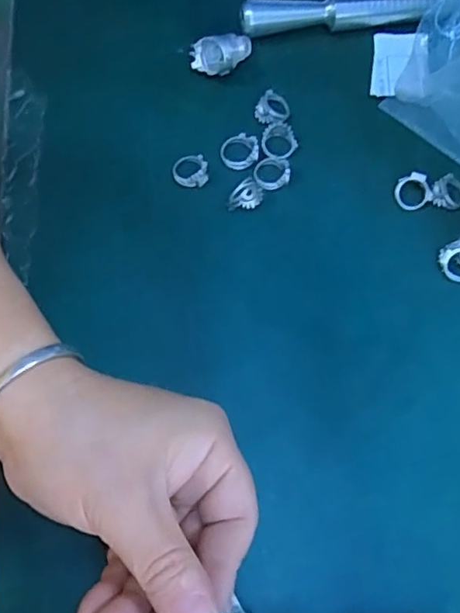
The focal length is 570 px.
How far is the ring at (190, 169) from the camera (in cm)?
35.2
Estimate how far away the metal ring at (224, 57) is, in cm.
37.3
